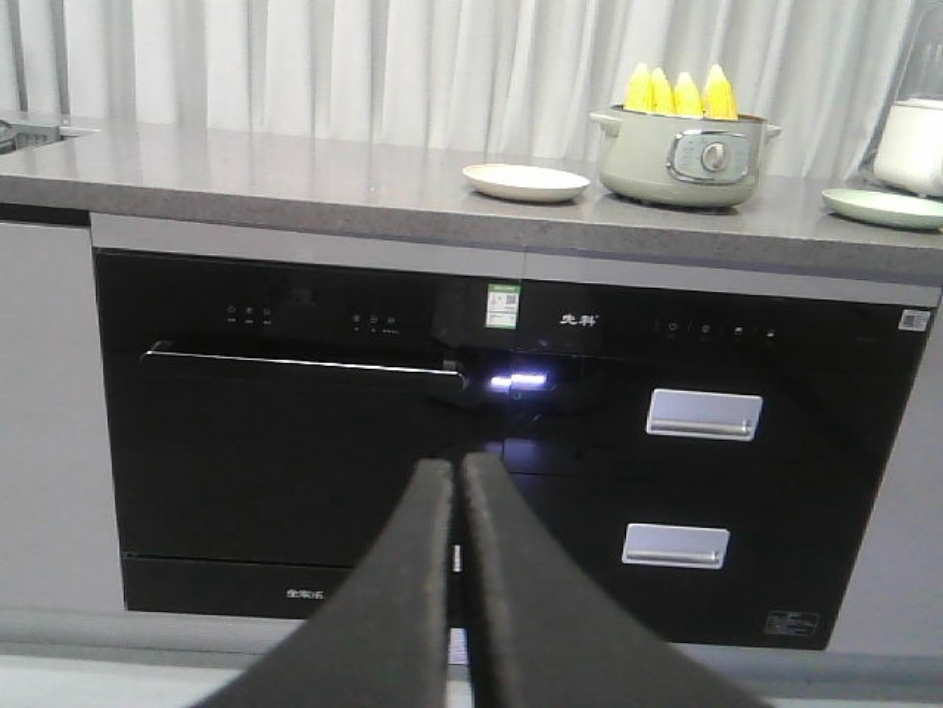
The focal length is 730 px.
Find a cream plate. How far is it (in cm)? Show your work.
Location: (522, 188)
Opposite edges: (466, 177), (584, 189)
Span in pixels = √((584 - 466)² + (189 - 177)²) = 119 px
True span ≈ 17.4 cm
Distance = focal length · true span / span in pixels = 730 · 17.4 / 119 = 106.7 cm
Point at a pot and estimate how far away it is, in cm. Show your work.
Location: (679, 161)
Opposite edges: (600, 153), (759, 164)
Span in pixels = √((759 - 600)² + (164 - 153)²) = 159 px
True span ≈ 23.1 cm
Distance = focal length · true span / span in pixels = 730 · 23.1 / 159 = 106.1 cm
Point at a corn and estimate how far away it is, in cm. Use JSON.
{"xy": [718, 95], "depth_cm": 117.6}
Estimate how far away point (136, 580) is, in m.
1.182
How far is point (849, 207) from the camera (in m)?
1.115
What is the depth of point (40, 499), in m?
1.126
